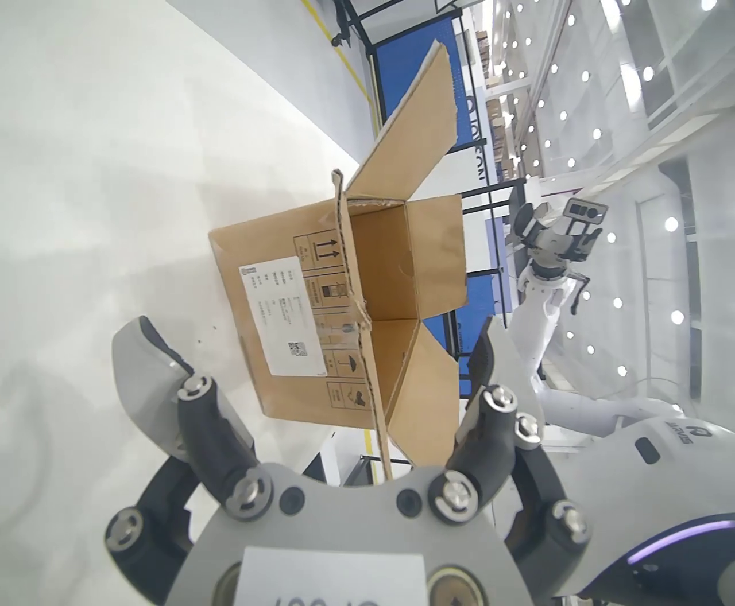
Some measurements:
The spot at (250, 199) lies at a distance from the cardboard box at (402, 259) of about 29.3 cm.
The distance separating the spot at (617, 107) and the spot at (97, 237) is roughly 584.9 cm.
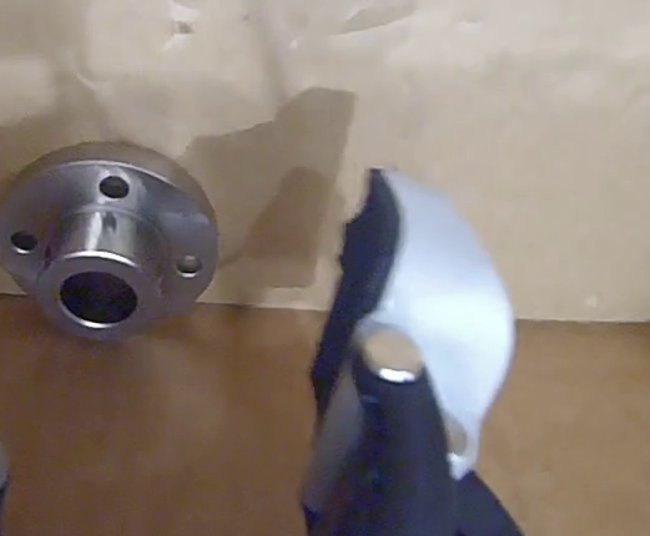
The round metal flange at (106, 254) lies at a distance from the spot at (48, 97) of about 3.9 cm.
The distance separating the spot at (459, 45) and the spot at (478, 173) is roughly 3.7 cm.
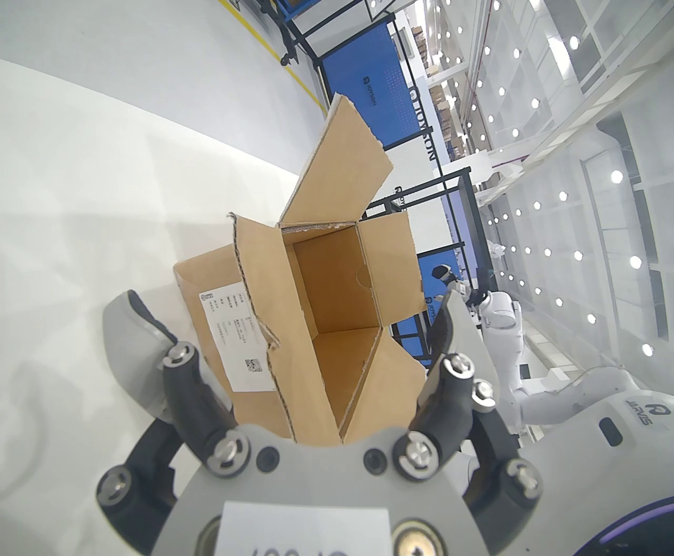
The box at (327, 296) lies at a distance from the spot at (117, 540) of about 46.3 cm.
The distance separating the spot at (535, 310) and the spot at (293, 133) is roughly 620.8 cm.
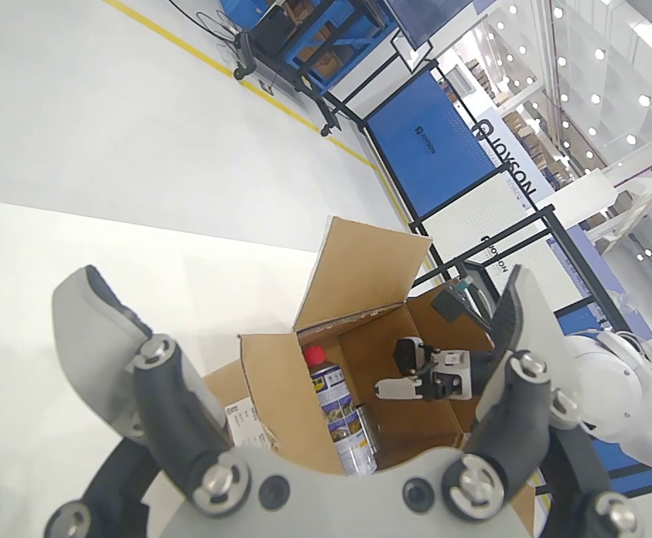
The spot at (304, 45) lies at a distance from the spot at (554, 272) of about 287.6 cm.
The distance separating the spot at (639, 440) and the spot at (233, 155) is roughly 195.8 cm.
